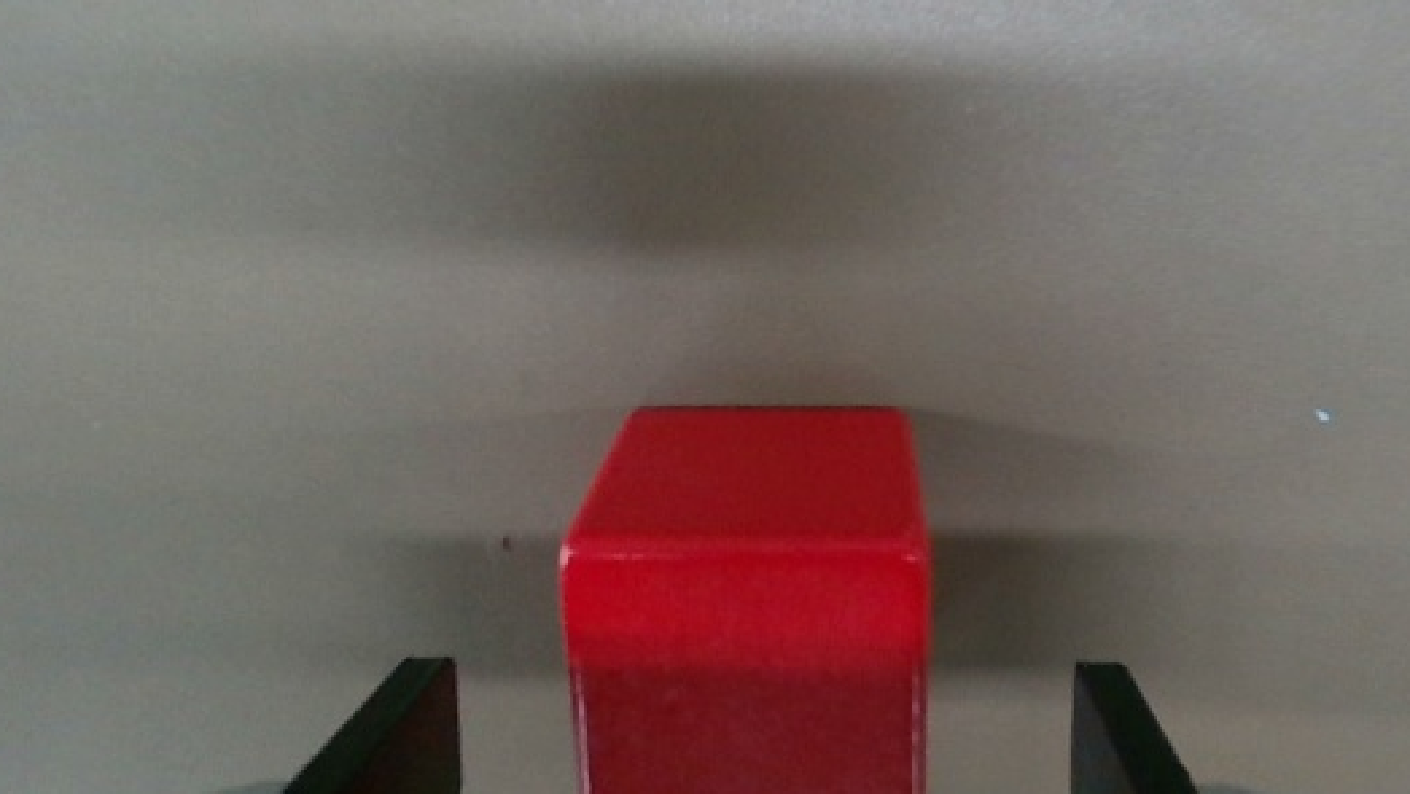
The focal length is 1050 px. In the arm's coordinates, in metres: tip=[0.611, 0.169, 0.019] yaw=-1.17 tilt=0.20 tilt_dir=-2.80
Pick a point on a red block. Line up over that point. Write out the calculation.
Red block: at (746, 550)
Going straight down, the gripper lands at: (769, 685)
Offset right in the picture ≈ 0.000 m
Offset up in the picture ≈ 0.035 m
Picture right, in the arm's axes = (cos(yaw), sin(yaw)) = (cos(-1.17), sin(-1.17)) = (0.390, -0.921)
Picture up, in the arm's axes = (-sin(yaw), cos(yaw)) = (0.921, 0.390)
Move = offset right · picture right + offset up · picture up = 0.000 · (0.390, -0.921) + 0.035 · (0.921, 0.390) = (0.032, 0.014) m
New position = tip + move = (0.611, 0.169) + (0.032, 0.014) = (0.643, 0.183) m
Length of the move = √(0.032² + 0.014²) = 0.035 m
Lined up already (within 0.02 m)? 0.035 ≥ 0.02, so no
